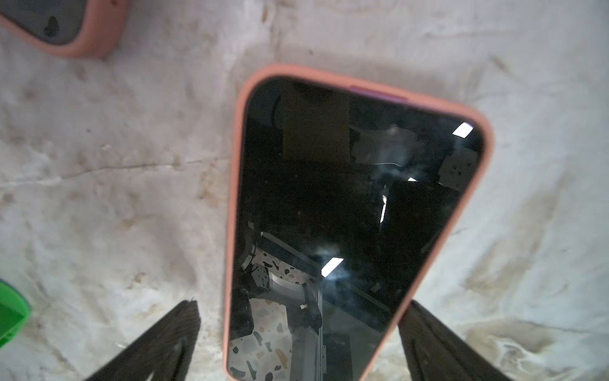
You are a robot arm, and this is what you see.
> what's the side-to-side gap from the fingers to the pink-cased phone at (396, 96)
26 millimetres right, approximately.
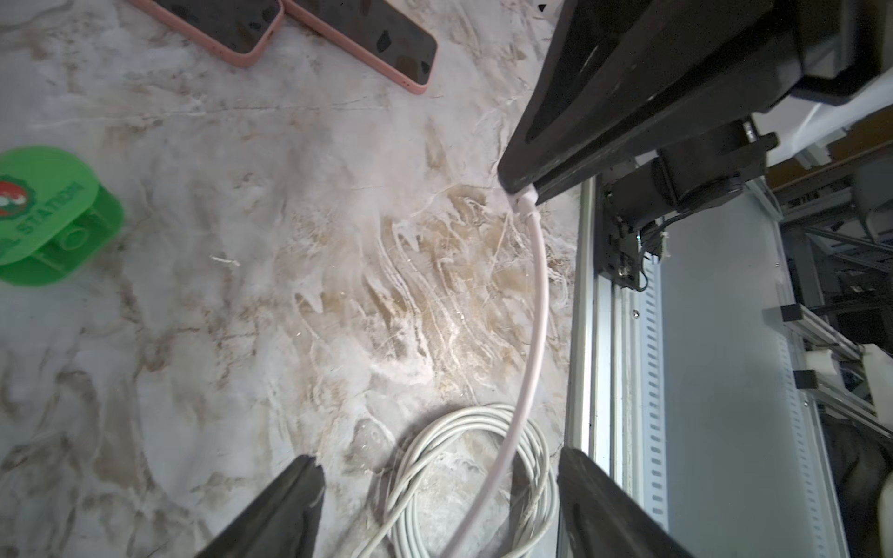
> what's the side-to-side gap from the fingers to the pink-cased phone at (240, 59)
150 millimetres left, approximately.
